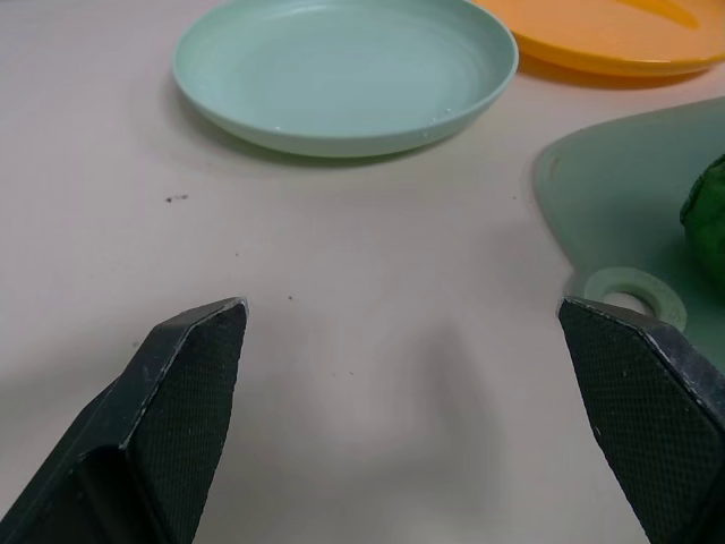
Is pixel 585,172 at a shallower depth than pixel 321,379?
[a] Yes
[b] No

b

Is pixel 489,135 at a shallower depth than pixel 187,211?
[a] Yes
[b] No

b

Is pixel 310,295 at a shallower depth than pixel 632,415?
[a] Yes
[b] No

b

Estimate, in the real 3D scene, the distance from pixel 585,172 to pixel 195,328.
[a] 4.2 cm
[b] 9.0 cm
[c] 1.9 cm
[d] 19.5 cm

d

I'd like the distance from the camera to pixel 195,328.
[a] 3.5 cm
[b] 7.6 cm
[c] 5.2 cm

b

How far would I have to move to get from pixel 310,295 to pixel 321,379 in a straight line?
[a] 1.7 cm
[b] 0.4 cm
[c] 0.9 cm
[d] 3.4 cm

d

